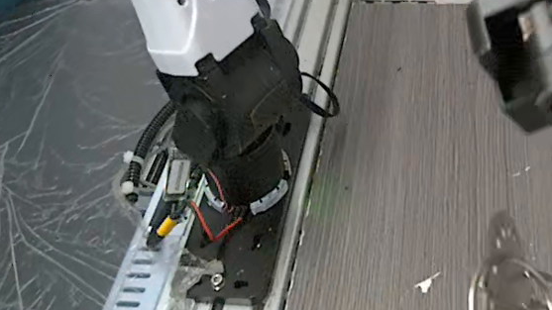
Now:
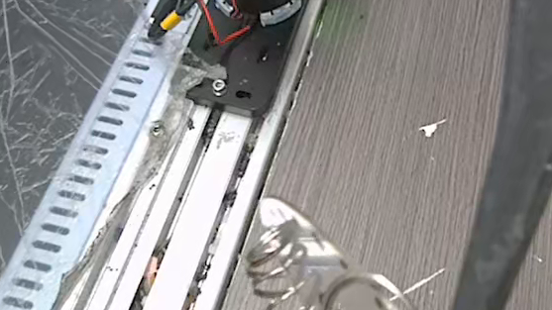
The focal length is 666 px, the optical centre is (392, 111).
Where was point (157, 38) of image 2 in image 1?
[155, 245]
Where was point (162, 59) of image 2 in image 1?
[161, 265]
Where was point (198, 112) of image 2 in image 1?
out of view
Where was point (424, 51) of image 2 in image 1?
[410, 210]
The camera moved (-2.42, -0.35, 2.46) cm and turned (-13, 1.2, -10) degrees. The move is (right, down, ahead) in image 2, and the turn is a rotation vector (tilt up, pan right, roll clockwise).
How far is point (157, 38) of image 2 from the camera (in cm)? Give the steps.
Match in image 1: (155, 245)
Lens distortion: small, but non-square pixels can throw off triangulation
Depth ≈ 48.2 cm
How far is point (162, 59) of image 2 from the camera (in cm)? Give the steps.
Match in image 1: (161, 265)
Lens distortion: small, but non-square pixels can throw off triangulation
Depth ≈ 48.2 cm
